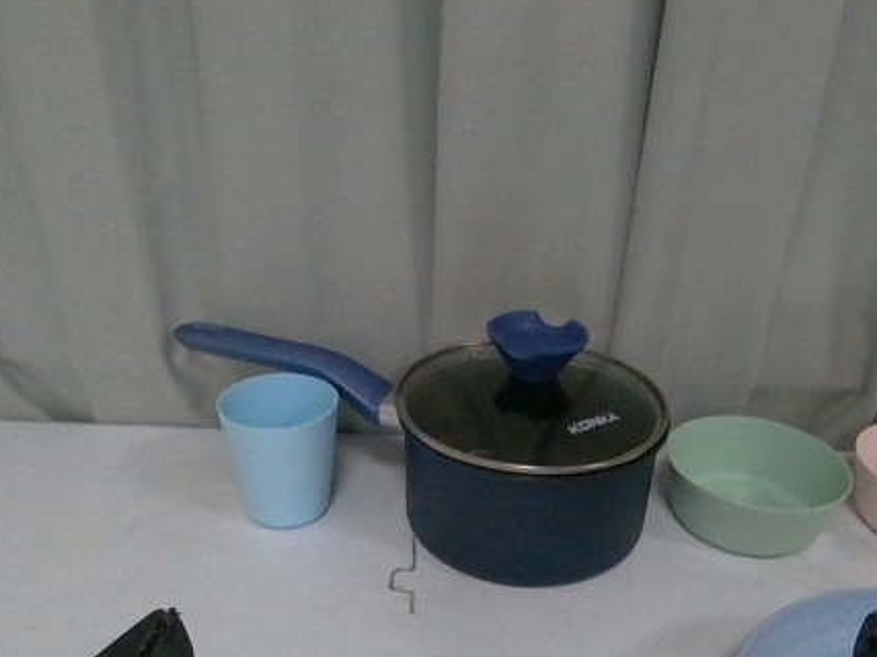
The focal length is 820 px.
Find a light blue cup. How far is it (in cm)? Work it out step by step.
Position in the image: (294, 489)
Edge pixels: (277, 374), (277, 526)
Apparent size = 526 - 374 = 152 px
Physical size ≈ 10.3 cm
Depth = focal length * physical size / apparent size = 820 * 10.3 / 152 = 55.6 cm
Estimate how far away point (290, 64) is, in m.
0.482
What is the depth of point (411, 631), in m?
0.470
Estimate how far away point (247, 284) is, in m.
0.566
